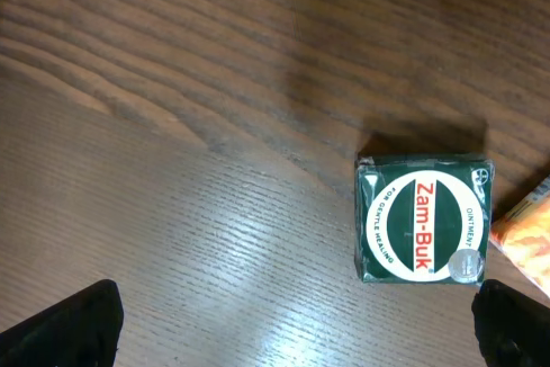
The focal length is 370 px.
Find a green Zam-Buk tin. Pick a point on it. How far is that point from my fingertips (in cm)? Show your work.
Where the fingertips would meet: at (290, 302), depth ≈ 9.5 cm
Green Zam-Buk tin: at (422, 194), depth ≈ 17.2 cm
Forward = object depth − fingertip depth = 17.2 − 9.5 = 7.7 cm
Right of the fingertips ≈ 6.1 cm
Down from the fingertips ≈ -2.4 cm
Straight-line distance = √(forward² + right² + down²) = √(7.7² + 6.1² + (-2.4)²) = 10.1 cm
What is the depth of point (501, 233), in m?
0.179
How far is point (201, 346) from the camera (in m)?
0.231
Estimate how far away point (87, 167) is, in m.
0.216
